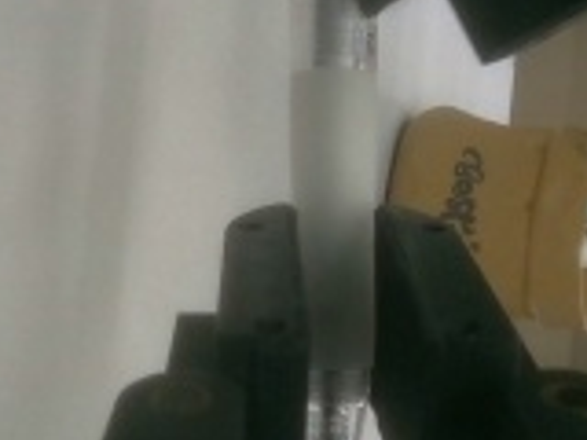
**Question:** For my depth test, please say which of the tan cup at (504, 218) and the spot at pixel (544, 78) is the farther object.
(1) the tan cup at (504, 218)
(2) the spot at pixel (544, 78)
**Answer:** 2

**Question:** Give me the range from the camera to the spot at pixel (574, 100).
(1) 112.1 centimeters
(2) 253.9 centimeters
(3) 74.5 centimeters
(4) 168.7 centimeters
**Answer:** 4

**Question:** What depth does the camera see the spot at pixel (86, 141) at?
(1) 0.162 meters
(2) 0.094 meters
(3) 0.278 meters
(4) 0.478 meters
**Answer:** 1

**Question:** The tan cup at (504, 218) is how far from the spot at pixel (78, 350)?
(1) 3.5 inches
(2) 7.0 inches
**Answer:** 2

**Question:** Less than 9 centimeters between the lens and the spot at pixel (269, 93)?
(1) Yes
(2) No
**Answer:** 2

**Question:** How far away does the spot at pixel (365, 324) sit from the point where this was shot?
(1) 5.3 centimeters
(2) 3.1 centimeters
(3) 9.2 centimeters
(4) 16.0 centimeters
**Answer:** 3

